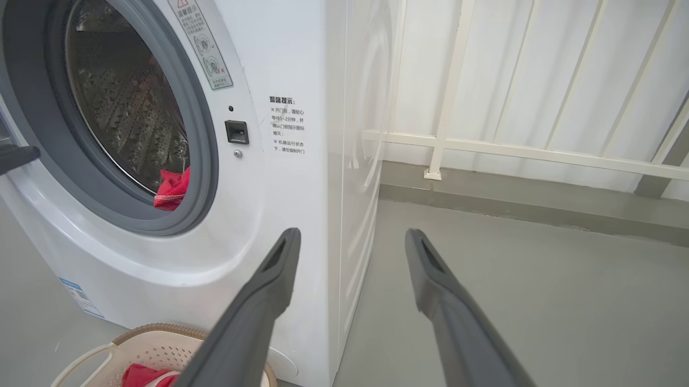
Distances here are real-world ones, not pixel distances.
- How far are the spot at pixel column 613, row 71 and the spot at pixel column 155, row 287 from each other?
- Around 152 centimeters.
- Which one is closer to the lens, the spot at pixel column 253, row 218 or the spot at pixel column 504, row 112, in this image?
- The spot at pixel column 253, row 218 sits closer.
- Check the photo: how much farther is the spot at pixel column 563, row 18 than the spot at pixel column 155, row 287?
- My estimate is 45 centimeters.
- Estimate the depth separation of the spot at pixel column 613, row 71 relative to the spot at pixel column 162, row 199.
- Roughly 50 centimeters farther from the camera.
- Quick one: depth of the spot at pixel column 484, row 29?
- 97 centimeters or so.
